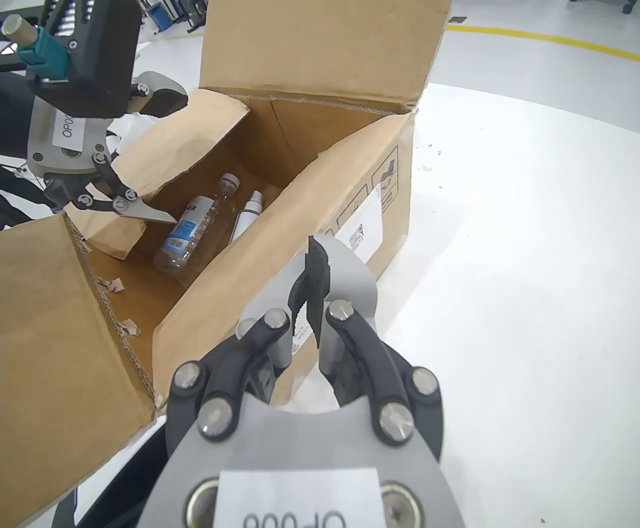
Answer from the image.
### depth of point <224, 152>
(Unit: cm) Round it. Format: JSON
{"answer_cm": 35}

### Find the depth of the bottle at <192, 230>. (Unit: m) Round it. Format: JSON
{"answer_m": 0.32}

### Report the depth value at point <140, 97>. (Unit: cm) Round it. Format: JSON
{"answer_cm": 20}

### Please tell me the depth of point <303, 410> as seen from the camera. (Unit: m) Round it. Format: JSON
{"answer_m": 0.24}

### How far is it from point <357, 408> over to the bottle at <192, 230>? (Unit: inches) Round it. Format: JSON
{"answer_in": 13}

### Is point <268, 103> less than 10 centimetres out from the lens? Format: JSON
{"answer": false}

